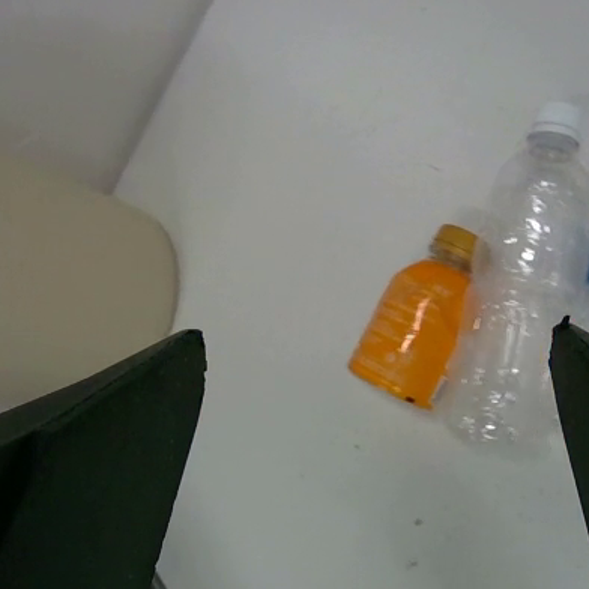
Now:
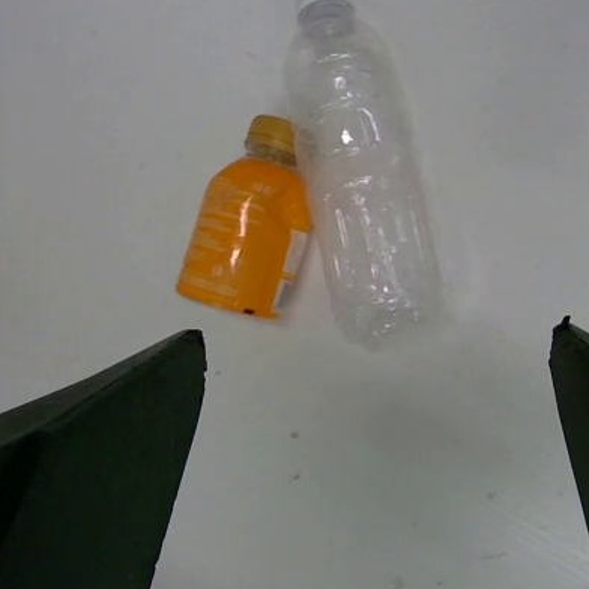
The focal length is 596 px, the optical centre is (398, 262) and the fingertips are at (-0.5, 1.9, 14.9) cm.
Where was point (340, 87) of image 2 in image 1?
[535, 213]
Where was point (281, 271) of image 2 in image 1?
[443, 368]
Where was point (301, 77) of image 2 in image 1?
[501, 197]
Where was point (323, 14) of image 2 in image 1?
[548, 145]
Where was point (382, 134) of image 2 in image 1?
[554, 262]
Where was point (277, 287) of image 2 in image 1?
[437, 382]
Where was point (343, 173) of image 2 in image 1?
[506, 291]
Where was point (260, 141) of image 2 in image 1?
[444, 248]
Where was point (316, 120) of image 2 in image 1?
[501, 239]
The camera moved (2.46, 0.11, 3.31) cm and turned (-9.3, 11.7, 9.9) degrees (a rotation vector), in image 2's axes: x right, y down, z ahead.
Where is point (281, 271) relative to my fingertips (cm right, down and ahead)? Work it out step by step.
In image 1: (443, 368)
Lens distortion: small
Corrected for the turn = (443, 368) rotated by (9.3, -11.7, -9.9) degrees = (330, 272)
Shift in x = 330 - 281 = 49 px
Pixels from centre = 330 - 398 = -68 px
Depth = (focal length * move right - pixels from centre * move ahead) / shift = (596 * 2.46 - (-68) * 3.31) / 49 = (1466.16 - (-225.08)) / 49 = 1691.24 / 49 = 34.5 cm
Right of the camera = (x - centre x) * depth / focal length = (281 - 398) * 34.5 / 596 = -6.8 cm
Down from the camera = (y - centre y) * depth / focal length = (271 - 262) * 34.5 / 596 = 0.5 cm
From the fingertips = (right, down, depth) - fingertips = (-6.8, 0.5, 34.5) - (-0.5, 1.9, 14.9) = (-6.3, -1.4, 19.6) cm
Would the fingertips close on that exact spot? no
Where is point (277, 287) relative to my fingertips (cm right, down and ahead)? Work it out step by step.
In image 1: (437, 382)
Lens distortion: small
Corrected for the turn = (437, 382) rotated by (9.3, -11.7, -9.9) degrees = (327, 286)
Shift in x = 327 - 277 = 50 px
Pixels from centre = 327 - 398 = -71 px
Depth = (focal length * move right - pixels from centre * move ahead) / shift = (596 * 2.46 - (-71) * 3.31) / 50 = (1466.16 - (-235.01)) / 50 = 1701.17 / 50 = 34.0 cm
Right of the camera = (x - centre x) * depth / focal length = (277 - 398) * 34.0 / 596 = -6.9 cm
Down from the camera = (y - centre y) * depth / focal length = (287 - 262) * 34.0 / 596 = 1.4 cm
From the fingertips = (right, down, depth) - fingertips = (-6.9, 1.4, 34.0) - (-0.5, 1.9, 14.9) = (-6.4, -0.5, 19.1) cm
Would the fingertips close on that exact spot? no
